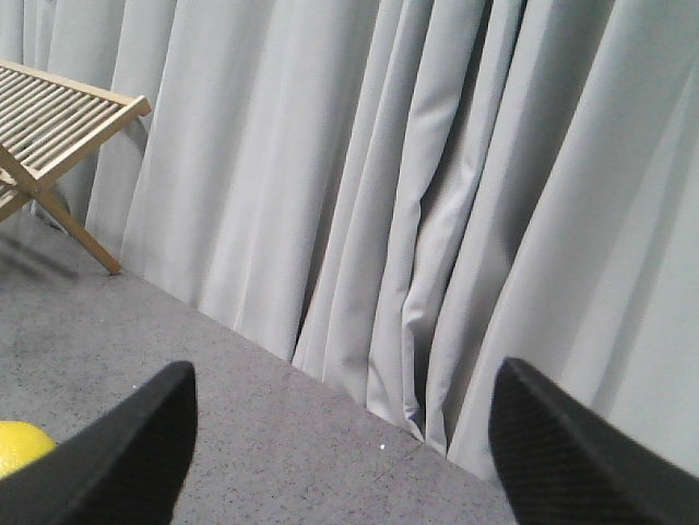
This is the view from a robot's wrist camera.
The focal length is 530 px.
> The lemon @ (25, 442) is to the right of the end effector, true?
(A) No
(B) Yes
A
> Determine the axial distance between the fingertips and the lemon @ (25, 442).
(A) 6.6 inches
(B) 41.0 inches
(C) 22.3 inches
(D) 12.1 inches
A
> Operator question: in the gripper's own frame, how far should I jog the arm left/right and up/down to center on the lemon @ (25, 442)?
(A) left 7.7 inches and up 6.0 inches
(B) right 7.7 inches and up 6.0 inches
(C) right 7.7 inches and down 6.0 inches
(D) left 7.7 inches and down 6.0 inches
D
